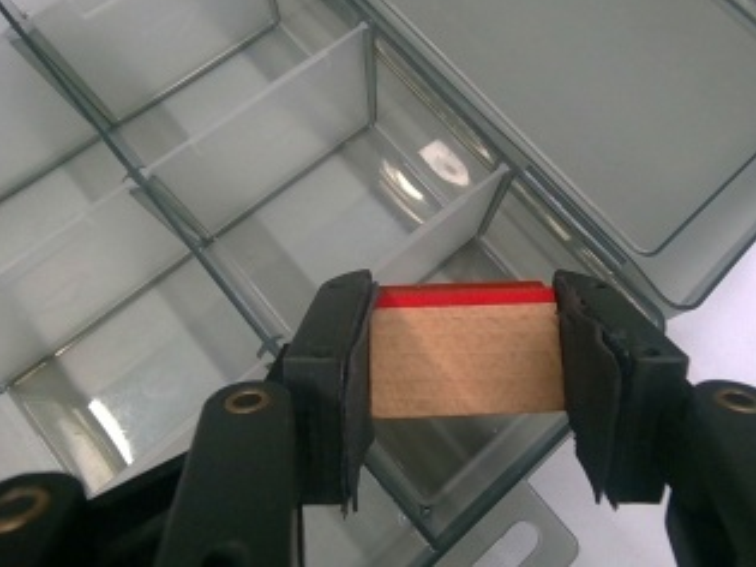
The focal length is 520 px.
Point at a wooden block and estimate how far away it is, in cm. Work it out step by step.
Position in the image: (464, 337)
Opposite edges: (463, 287), (467, 414)
Apparent span = sqrt((467 - 463)**2 + (414 - 287)**2) = 127 px
Physical span ~ 2.1 cm
Depth = focal length * physical span / apparent span = 520 * 2.1 / 127 = 8.6 cm
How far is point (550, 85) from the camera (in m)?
0.162
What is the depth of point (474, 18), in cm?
16.7
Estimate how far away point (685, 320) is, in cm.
15.3
